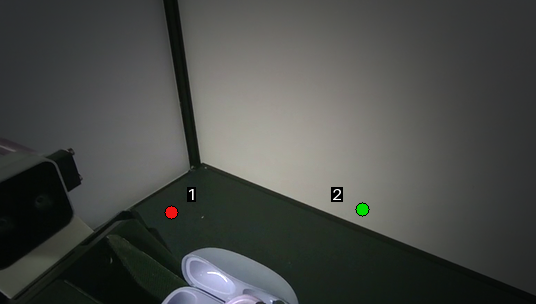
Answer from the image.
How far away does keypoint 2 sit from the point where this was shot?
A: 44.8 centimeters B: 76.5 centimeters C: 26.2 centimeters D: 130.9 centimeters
B
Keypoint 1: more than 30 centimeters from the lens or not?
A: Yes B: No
A
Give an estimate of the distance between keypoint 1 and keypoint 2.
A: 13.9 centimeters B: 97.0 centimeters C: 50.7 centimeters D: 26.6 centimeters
C
